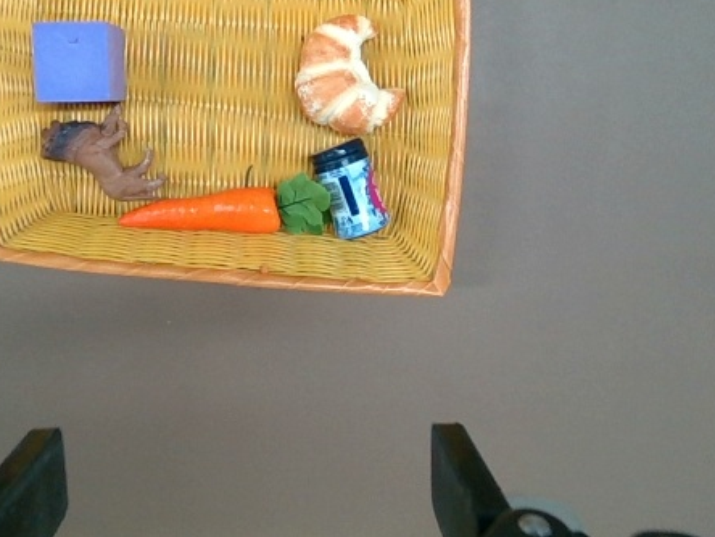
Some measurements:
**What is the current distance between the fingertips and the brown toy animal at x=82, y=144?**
0.421 m

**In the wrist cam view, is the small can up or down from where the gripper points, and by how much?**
Up: 0.048 m

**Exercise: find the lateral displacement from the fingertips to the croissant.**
Right: 0.051 m

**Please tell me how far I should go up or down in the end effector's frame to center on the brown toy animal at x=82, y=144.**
Up: 0.070 m

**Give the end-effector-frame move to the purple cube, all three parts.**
Left: 0.154 m, up: 0.140 m, forward: 0.347 m

